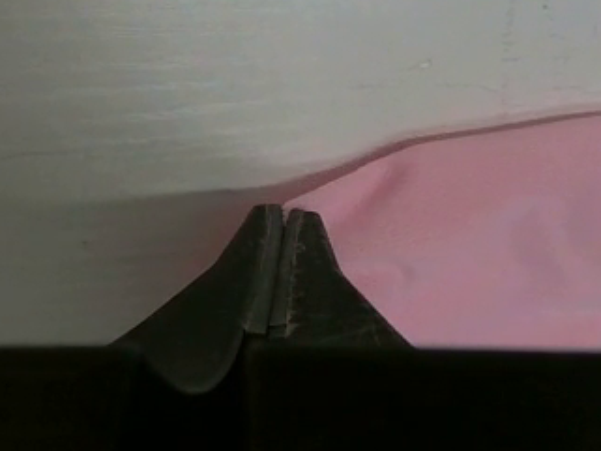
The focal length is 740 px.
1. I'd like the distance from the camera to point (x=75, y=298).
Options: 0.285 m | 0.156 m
0.156 m
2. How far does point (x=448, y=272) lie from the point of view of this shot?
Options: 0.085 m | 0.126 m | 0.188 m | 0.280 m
0.188 m
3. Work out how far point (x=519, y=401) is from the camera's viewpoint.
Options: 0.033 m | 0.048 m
0.033 m
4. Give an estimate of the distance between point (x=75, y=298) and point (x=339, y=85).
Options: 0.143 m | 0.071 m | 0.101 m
0.071 m
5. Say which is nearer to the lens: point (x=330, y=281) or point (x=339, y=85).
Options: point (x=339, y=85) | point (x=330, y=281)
point (x=330, y=281)
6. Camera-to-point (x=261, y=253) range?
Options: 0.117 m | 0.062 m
0.117 m
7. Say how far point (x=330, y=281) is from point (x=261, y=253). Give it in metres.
0.017 m
